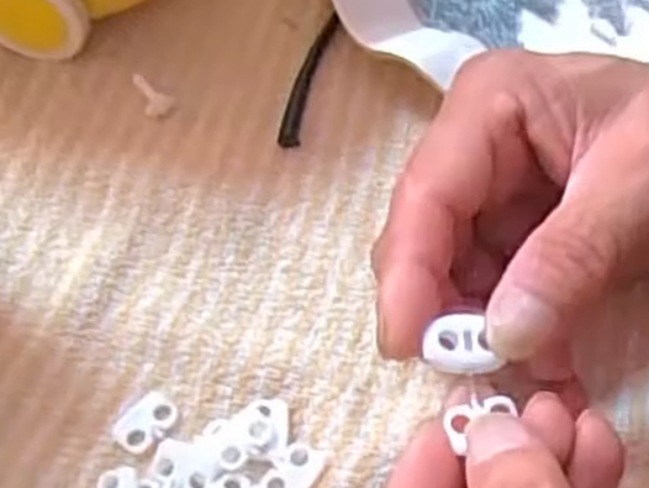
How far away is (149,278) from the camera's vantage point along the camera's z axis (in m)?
0.323

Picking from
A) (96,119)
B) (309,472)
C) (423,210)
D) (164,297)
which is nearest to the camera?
(423,210)

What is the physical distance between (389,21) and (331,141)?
5.1 centimetres

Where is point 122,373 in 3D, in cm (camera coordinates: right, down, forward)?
(-6.0, 3.9, 30.5)

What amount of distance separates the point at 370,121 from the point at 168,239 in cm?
8.2

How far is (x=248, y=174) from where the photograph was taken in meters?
0.342

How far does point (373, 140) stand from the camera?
1.140ft

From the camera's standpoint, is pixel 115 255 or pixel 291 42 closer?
pixel 115 255

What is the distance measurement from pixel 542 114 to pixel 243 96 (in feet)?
0.452

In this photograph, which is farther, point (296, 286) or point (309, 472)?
point (296, 286)

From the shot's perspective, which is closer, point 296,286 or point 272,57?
point 296,286

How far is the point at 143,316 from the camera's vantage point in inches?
12.35

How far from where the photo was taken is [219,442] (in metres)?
0.287

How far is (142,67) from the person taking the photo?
359 mm

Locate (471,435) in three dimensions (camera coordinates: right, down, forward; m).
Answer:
(0.035, 0.045, 0.230)

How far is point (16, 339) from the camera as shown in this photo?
0.309m

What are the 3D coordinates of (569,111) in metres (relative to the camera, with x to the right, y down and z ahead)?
(0.065, -0.035, 0.257)

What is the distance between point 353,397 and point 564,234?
9.0cm

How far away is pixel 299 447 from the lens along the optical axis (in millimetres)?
286

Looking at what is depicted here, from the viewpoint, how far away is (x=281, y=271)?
322 millimetres

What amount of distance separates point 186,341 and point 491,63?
0.124m

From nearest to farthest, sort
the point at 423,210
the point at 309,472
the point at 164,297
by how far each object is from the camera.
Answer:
the point at 423,210 < the point at 309,472 < the point at 164,297

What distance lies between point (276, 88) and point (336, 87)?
2.1 centimetres
